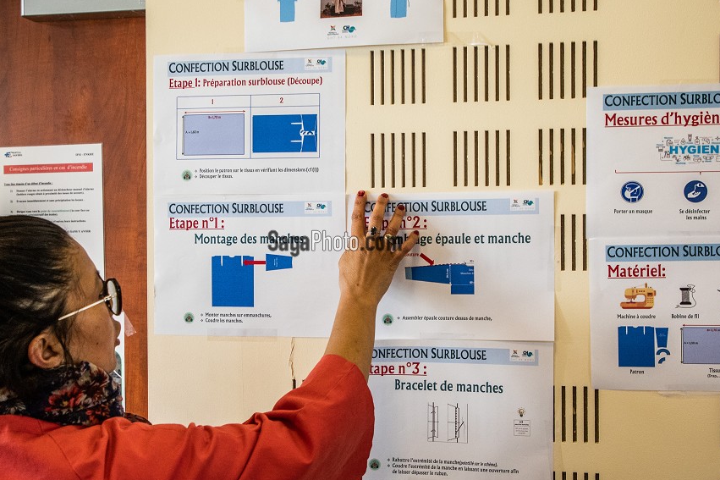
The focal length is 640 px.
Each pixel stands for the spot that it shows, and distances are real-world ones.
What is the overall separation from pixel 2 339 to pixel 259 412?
0.37 metres

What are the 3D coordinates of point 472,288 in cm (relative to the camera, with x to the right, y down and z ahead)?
(20, 9, 115)

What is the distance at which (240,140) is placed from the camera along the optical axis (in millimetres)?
1194

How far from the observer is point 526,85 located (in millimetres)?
1137

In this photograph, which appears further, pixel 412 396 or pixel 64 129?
pixel 64 129

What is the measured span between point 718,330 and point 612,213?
0.26 m

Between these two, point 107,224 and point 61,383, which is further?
point 107,224

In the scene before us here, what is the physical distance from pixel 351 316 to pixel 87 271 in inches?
16.3

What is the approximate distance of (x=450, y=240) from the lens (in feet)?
3.77

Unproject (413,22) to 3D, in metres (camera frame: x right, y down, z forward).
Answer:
(0.09, -0.39, 1.15)

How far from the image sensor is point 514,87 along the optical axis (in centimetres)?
114

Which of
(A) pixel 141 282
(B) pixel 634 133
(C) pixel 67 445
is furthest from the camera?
(A) pixel 141 282

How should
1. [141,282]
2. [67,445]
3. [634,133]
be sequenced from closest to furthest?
[67,445]
[634,133]
[141,282]

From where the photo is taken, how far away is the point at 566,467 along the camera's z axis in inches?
44.9

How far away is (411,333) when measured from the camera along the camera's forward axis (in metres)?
1.16

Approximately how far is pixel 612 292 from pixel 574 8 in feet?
1.63

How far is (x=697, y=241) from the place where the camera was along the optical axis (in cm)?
112

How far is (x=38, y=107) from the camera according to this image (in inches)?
56.2

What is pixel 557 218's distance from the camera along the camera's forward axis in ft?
3.73

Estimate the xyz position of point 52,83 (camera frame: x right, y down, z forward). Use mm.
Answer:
(-696, -353, 1422)

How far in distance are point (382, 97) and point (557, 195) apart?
0.36 m

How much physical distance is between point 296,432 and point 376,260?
1.06 ft

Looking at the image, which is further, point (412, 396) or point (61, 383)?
point (412, 396)
